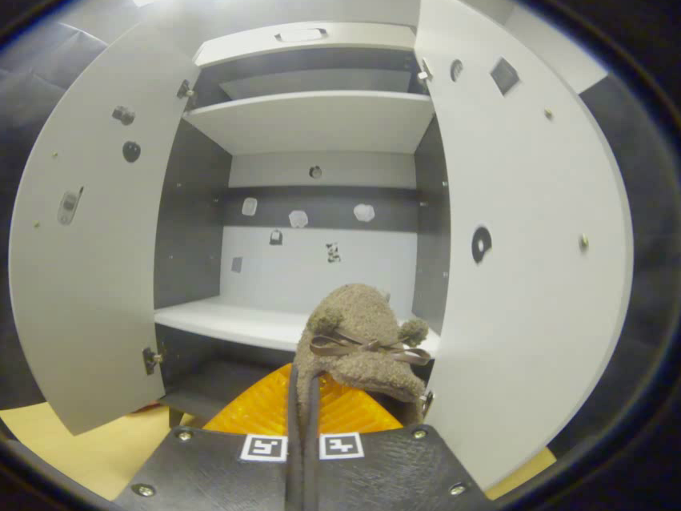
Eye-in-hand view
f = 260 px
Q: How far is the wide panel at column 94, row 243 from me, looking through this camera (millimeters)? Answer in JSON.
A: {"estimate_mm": 218}
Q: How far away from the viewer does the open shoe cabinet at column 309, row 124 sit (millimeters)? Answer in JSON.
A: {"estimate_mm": 485}
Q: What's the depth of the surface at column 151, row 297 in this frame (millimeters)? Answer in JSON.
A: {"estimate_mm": 347}
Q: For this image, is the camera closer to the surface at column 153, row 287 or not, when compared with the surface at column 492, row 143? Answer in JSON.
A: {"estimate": false}
